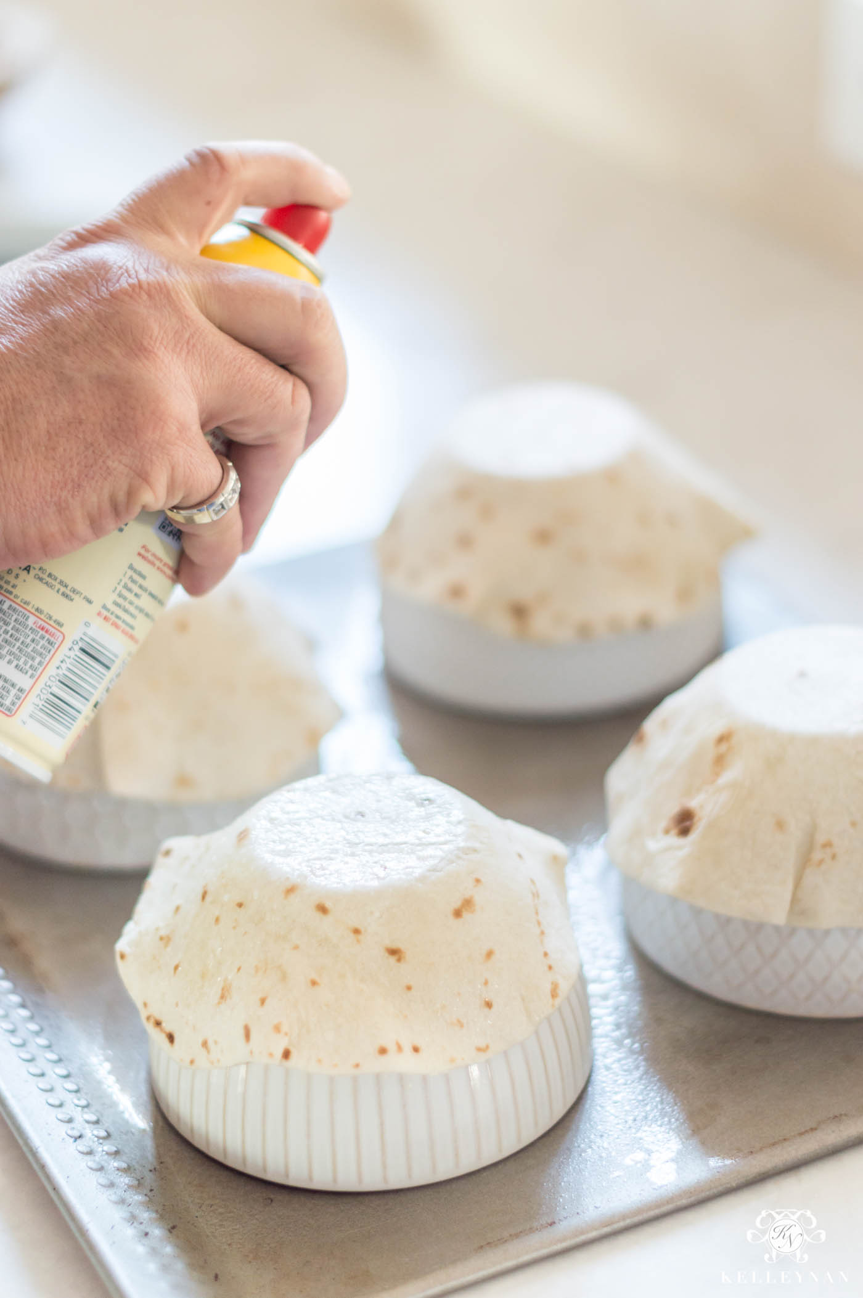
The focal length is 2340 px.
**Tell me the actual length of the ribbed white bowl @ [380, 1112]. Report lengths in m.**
0.126 m

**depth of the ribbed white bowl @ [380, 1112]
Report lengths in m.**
0.717 m

